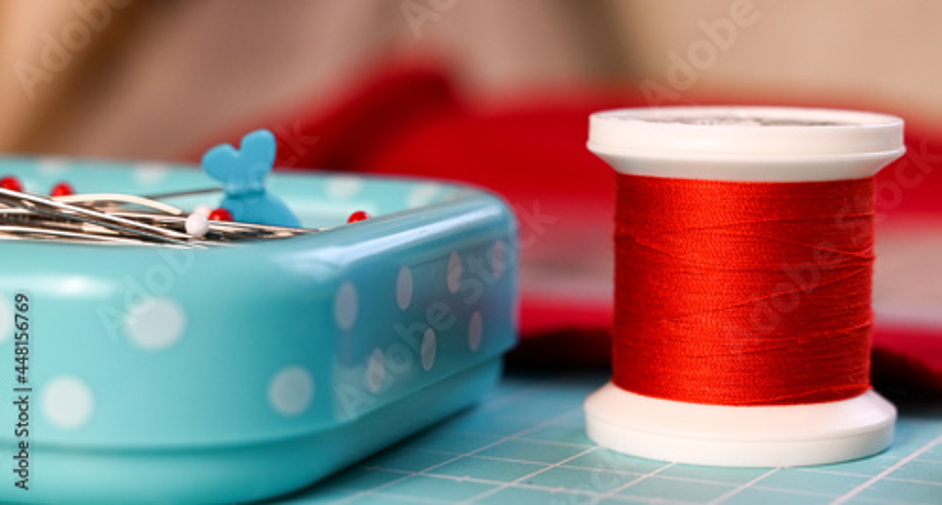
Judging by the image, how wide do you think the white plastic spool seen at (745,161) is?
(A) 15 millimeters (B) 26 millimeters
B
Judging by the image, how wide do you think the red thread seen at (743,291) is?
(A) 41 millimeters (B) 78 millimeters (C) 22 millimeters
C
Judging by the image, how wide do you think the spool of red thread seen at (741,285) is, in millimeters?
22 millimeters
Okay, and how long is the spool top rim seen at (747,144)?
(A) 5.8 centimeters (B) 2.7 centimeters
B
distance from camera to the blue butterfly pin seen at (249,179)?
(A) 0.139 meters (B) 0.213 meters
B
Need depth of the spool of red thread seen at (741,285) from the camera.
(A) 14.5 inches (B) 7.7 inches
B
